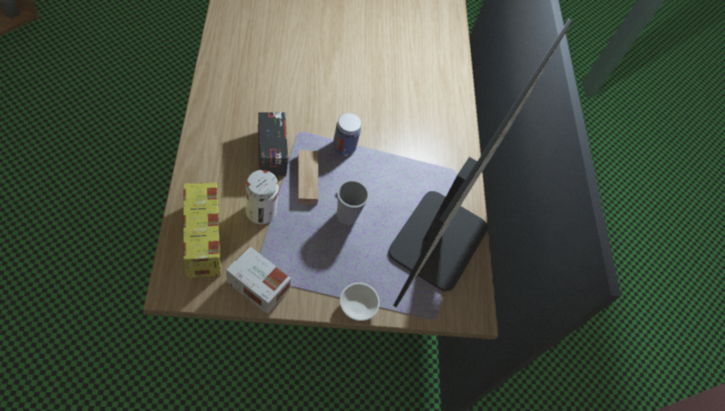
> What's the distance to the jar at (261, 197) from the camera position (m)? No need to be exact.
1.3 m
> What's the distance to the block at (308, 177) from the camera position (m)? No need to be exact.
1.4 m
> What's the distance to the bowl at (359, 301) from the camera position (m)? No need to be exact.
1.3 m
